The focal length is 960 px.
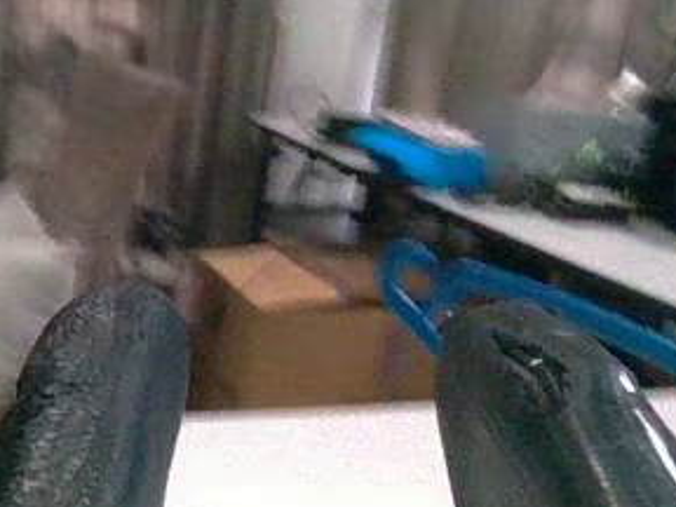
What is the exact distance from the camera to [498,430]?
0.268 feet

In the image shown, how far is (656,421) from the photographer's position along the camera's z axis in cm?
7.7

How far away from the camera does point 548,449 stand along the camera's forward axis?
7.6cm

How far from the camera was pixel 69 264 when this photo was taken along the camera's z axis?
120.8 centimetres

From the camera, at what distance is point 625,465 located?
7.2 centimetres

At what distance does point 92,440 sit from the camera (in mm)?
67

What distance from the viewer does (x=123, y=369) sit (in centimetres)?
7.5
